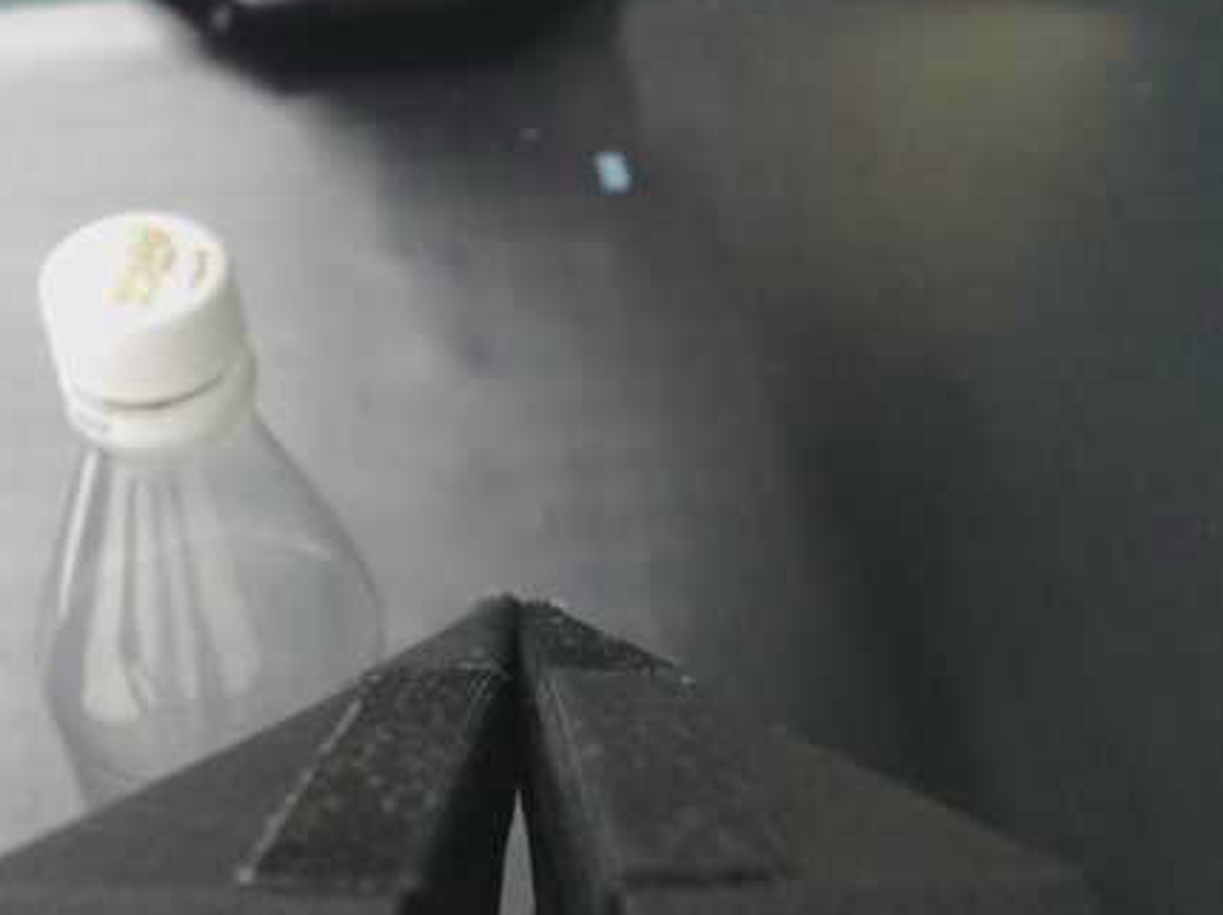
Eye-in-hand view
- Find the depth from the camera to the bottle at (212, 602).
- The camera is 40.7 centimeters from the bottle at (212, 602).
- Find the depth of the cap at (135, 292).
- The camera is 33.2 centimeters from the cap at (135, 292).
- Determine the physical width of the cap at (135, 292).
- 3.5 centimeters or so.
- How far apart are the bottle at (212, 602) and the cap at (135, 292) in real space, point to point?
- roughly 9.4 centimeters
